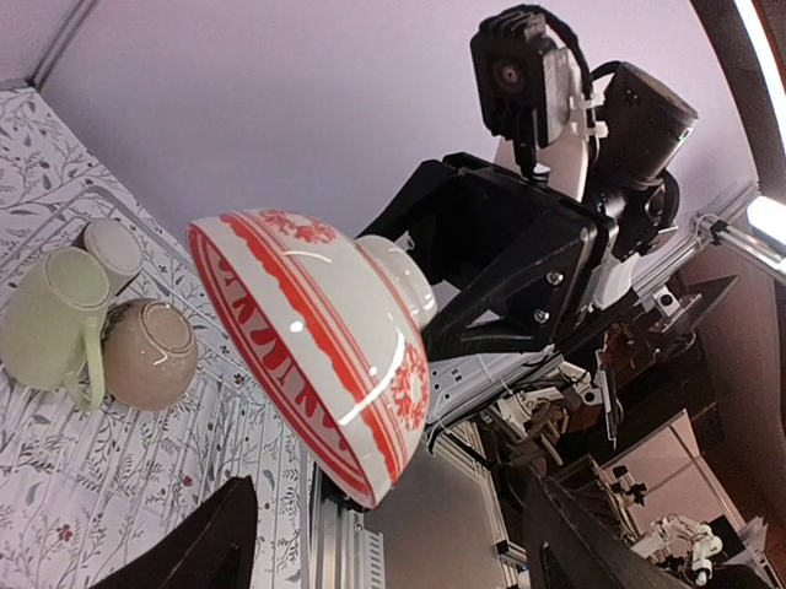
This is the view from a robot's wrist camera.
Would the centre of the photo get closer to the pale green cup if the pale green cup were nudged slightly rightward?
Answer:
yes
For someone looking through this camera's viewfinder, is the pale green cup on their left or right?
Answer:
left
